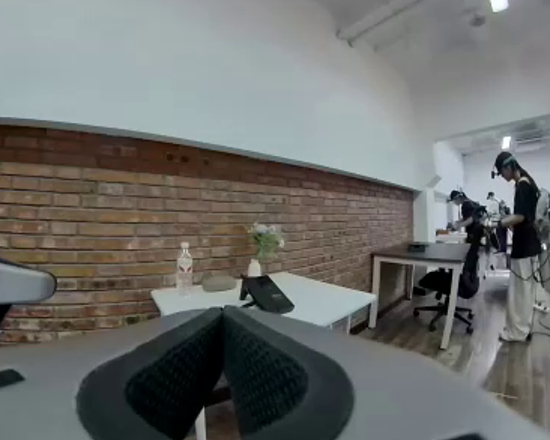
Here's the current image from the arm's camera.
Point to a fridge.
Not in view

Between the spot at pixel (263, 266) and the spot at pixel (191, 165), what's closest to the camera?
The spot at pixel (191, 165)

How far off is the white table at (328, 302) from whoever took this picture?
Around 3.0 ft

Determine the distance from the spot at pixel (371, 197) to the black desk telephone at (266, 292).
Around 5.7 ft

